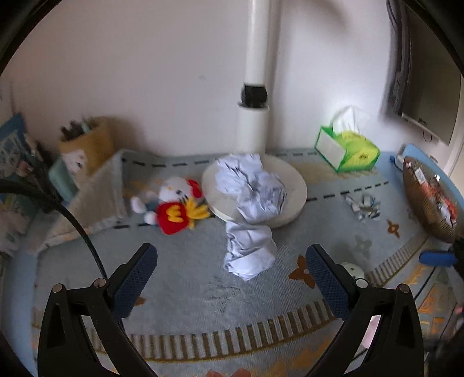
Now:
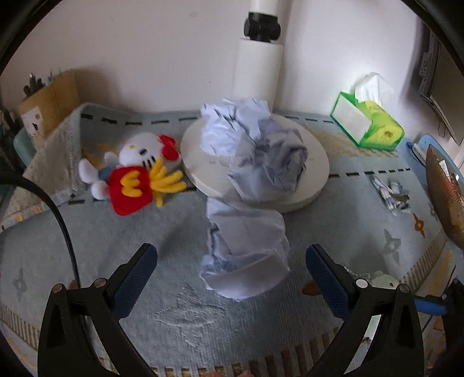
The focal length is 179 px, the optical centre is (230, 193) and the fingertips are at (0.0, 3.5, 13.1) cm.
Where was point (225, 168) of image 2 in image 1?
[234, 201]
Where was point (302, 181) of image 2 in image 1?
[284, 207]
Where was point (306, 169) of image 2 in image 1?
[287, 198]
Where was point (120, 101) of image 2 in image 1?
[146, 145]
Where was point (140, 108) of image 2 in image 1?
[163, 152]
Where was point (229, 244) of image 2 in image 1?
[241, 245]
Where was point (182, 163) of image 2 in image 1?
[204, 198]
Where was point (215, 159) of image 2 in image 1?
[227, 196]
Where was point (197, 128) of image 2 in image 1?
[212, 173]
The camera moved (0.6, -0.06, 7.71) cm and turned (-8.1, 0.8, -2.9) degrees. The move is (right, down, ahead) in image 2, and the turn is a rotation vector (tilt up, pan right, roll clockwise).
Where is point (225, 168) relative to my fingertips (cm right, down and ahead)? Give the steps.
Match in image 1: (234, 201)
Lens distortion: small
With the camera's turn undone = (234, 201) rotated by (8.1, -0.8, 2.9) degrees = (232, 176)
Parallax in y = 176 − 168 = 8 px, too small to triangulate
Depth by eye ≈ 14.4 cm
Right of the camera = (x − centre x) × depth ÷ focal length = (225 − 230) × 14.4 ÷ 179 = -0.4 cm
Down from the camera = (y − centre y) × depth ÷ focal length = (168 − 193) × 14.4 ÷ 179 = -2.0 cm
From the fingertips = (right, down, depth) − fingertips = (-0.4, -2.0, 14.4) − (0.0, 3.5, 13.1) = (-0.4, -5.5, 1.3) cm
Between the fingers? no
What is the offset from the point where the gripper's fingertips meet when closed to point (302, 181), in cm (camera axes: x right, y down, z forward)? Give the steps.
Match in image 1: (284, 207)
Lens distortion: small
With the camera's turn undone = (284, 207) rotated by (8.1, -0.8, 2.9) degrees = (281, 184)
Parallax in x = 281 − 302 = -21 px
Pixels from centre = 281 − 230 = 51 px
Depth = (focal length × move right − pixels from centre × move ahead) ÷ parallax = (179 × 0.6 − 51 × 7.71) ÷ (-21) = (107.4 − 393.21) ÷ (-21) = -285.81 ÷ (-21) = 13.6 cm
Right of the camera ≈ 5.8 cm
Down from the camera ≈ -0.9 cm
From the fingertips = (right, down, depth) − fingertips = (5.8, -0.9, 13.6) − (0.0, 3.5, 13.1) = (5.8, -4.4, 0.5) cm
Between the fingers? no
